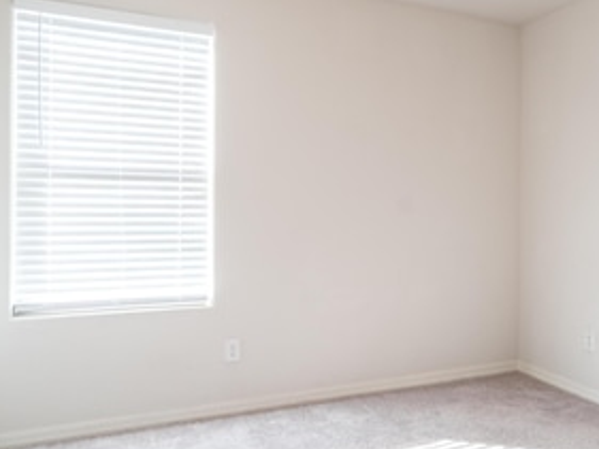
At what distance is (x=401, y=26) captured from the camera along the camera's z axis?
3.64 metres

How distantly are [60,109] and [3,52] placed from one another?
0.35 meters

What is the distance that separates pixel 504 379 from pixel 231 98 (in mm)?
2625

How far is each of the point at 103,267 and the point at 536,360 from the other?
289 centimetres

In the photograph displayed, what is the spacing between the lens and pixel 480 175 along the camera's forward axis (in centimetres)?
386

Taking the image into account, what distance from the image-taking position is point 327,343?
3558 millimetres

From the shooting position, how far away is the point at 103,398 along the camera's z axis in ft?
10.5

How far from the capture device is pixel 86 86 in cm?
317

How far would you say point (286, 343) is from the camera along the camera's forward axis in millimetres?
3485

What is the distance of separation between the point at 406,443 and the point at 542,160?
217 centimetres

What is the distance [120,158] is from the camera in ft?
10.6

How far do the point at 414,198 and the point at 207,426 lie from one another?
1.88 m

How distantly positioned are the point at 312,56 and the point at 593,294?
234 cm

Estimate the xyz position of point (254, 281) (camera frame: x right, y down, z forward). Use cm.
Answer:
(-23, 34, 342)

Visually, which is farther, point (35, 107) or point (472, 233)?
point (472, 233)

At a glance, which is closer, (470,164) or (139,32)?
(139,32)

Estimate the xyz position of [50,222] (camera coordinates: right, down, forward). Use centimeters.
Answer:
(-124, -2, 315)

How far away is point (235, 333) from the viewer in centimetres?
339

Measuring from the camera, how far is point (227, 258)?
3.37m

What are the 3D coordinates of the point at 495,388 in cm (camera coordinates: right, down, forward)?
(134, 111, 358)
